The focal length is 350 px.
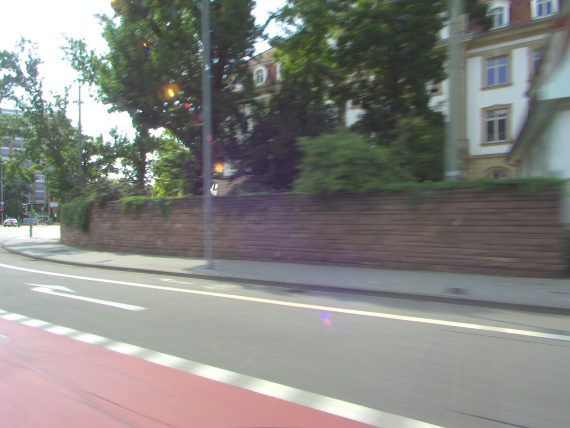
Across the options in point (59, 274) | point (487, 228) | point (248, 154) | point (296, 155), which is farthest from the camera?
point (248, 154)

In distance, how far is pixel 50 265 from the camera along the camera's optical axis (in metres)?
12.7

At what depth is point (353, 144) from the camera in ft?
36.9

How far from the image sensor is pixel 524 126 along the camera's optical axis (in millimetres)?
12287

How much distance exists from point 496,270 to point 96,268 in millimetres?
12374

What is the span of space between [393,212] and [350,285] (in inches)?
125

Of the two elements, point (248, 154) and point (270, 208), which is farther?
point (248, 154)

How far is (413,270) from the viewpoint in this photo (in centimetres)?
1026

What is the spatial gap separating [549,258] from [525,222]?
3.19 feet

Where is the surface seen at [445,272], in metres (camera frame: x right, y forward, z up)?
(4.41, 9.88, -1.56)

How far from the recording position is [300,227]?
467 inches

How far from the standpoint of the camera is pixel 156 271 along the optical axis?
10.9 meters

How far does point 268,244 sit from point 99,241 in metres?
10.4

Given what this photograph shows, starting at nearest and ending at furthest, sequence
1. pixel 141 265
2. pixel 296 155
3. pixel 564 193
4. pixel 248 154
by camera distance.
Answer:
pixel 564 193
pixel 141 265
pixel 296 155
pixel 248 154

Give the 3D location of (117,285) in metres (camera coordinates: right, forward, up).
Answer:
(-4.26, 8.62, -1.74)

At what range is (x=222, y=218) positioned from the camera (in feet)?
44.2

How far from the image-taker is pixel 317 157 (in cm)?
1165

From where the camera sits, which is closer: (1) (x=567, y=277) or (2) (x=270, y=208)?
(1) (x=567, y=277)

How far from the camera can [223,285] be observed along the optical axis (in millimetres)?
8874

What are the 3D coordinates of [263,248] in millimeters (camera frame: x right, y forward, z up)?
(-772, 12597, -1211)

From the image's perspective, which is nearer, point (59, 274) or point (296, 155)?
point (59, 274)

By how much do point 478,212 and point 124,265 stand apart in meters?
11.3

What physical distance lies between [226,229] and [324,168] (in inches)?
173
